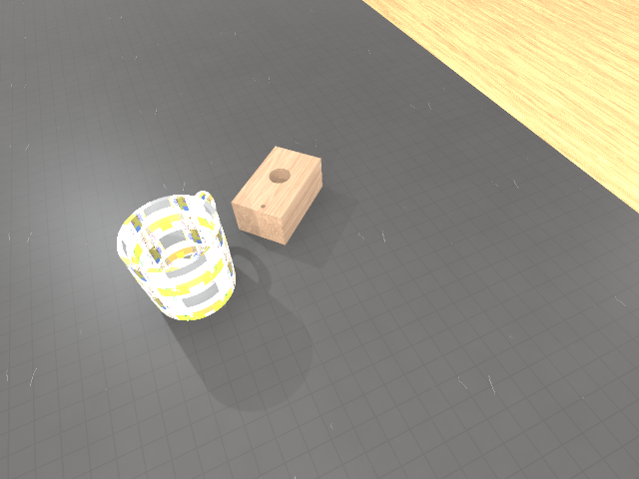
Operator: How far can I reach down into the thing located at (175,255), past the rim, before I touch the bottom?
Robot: Around 88 mm
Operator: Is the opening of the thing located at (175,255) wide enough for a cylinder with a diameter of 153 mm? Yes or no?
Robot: No
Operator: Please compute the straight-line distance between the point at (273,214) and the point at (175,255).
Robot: Around 122 mm
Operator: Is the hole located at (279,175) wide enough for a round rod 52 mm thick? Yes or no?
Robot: No
